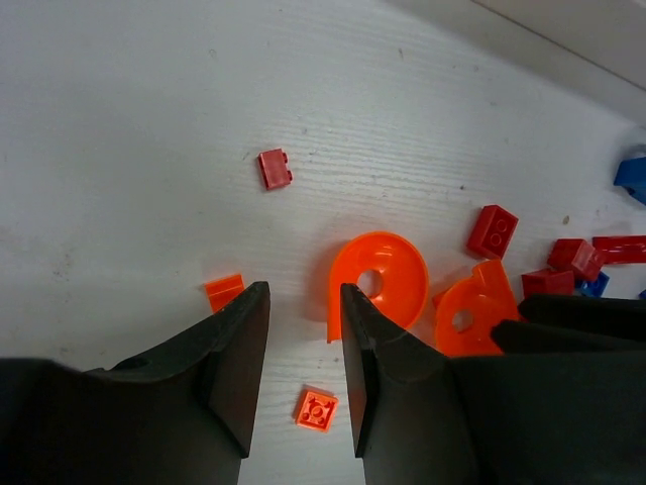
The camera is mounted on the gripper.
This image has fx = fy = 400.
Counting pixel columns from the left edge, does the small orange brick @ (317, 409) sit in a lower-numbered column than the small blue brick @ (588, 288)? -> Yes.
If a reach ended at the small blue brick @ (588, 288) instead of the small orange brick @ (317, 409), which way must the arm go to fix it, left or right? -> Left.
